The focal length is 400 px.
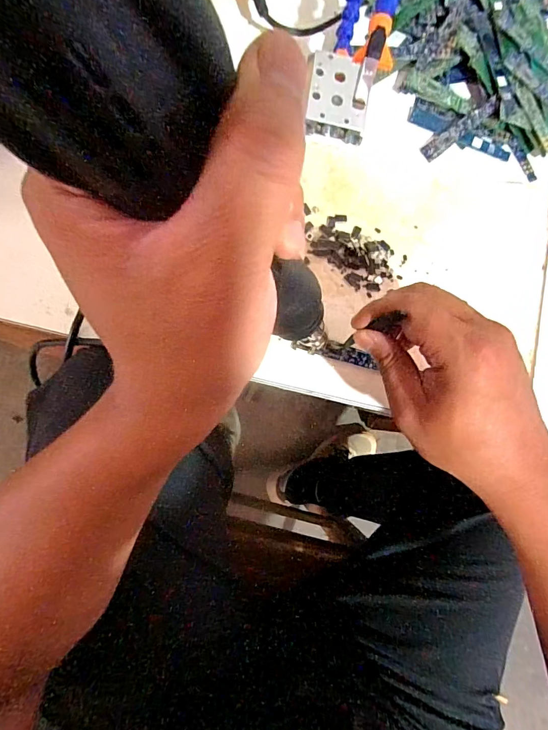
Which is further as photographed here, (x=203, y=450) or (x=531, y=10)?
(x=203, y=450)

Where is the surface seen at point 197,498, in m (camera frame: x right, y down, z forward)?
(-0.100, 0.174, 0.515)

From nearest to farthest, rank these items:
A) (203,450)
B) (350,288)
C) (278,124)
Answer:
(278,124) < (350,288) < (203,450)

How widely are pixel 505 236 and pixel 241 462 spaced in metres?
0.758

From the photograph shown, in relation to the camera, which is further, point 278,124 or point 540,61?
point 540,61

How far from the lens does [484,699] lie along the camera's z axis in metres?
0.431

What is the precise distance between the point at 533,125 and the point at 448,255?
15.1 cm

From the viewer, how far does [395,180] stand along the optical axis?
0.351m

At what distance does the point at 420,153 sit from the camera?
1.197 ft

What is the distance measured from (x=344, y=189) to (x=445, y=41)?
0.584 feet

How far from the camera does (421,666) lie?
1.450 feet

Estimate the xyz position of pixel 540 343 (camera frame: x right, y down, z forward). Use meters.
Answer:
(0.233, -0.019, 0.345)

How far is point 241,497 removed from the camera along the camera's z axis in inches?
34.84

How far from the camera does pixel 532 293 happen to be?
349mm

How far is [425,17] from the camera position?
36.9 cm

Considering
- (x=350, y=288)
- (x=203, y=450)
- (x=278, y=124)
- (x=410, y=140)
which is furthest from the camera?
(x=203, y=450)

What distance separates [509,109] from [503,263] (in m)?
0.141

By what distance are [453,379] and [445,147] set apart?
0.883ft

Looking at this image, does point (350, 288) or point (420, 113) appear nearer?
point (350, 288)

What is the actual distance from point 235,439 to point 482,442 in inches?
23.22

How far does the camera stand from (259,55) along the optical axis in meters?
0.092

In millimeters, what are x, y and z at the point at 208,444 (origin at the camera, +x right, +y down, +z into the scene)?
(-91, 111, 552)

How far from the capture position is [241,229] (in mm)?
96
